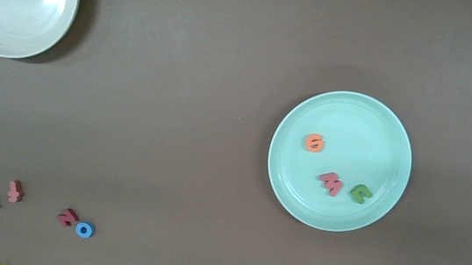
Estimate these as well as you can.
Q1. Width across the blue plate, please. Use mm. Tell me briefly.
A1. I'd put it at 198 mm.

